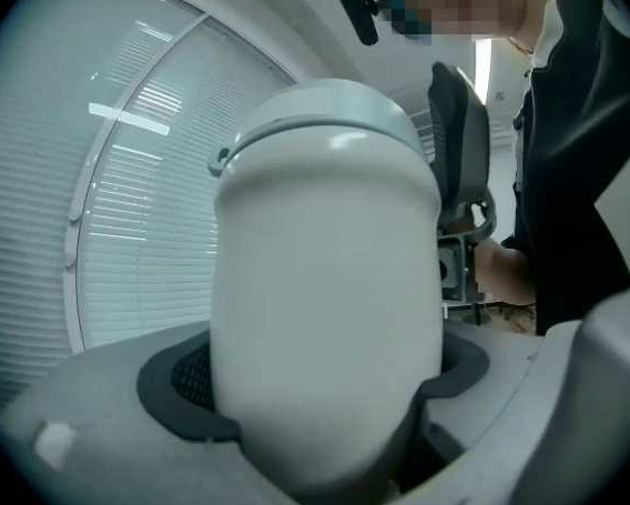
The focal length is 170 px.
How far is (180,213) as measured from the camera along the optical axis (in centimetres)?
39.0

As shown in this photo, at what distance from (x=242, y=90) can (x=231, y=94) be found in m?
0.09

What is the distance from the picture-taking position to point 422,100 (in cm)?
165.9

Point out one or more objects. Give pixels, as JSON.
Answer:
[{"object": "bottle", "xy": [322, 280]}]

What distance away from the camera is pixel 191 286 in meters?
0.41

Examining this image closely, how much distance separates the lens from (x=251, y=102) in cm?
58.6

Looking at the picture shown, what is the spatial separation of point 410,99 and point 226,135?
281.4cm

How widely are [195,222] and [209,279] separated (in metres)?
0.17

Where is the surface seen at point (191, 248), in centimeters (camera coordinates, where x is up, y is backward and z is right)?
(0.8, -41.4, -35.1)

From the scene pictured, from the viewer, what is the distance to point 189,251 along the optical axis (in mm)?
409

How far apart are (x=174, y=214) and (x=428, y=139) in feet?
10.40

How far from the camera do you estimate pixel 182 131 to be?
37.2 cm

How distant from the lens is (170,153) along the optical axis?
353mm

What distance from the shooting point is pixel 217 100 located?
456mm

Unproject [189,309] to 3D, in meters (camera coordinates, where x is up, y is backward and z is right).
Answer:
(-0.161, -0.392, -0.345)

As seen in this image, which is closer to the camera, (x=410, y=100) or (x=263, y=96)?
(x=263, y=96)
